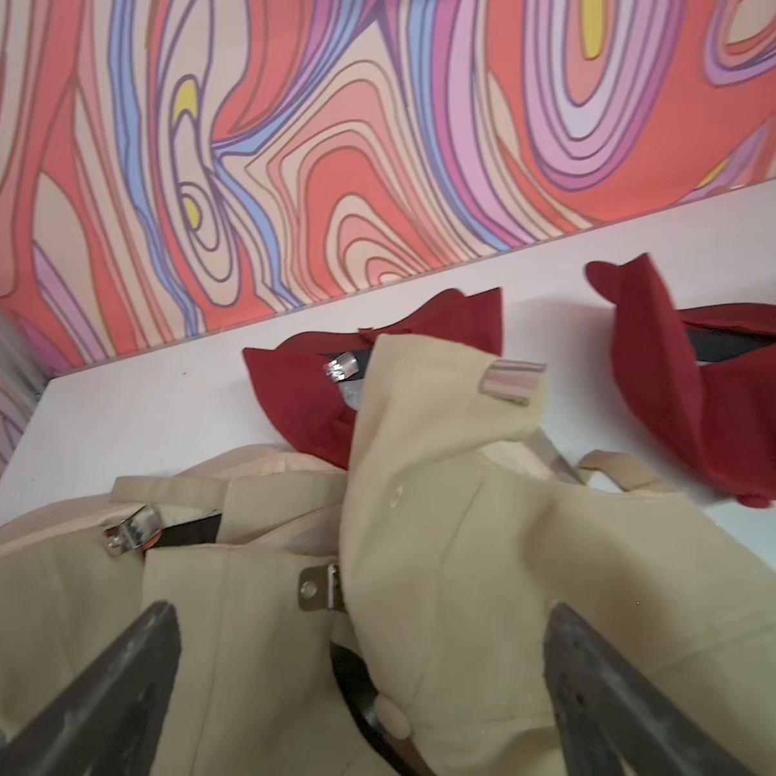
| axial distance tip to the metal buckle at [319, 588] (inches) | 3 |
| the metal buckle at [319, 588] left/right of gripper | left |
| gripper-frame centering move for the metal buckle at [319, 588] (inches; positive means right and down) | (-1, 3) |
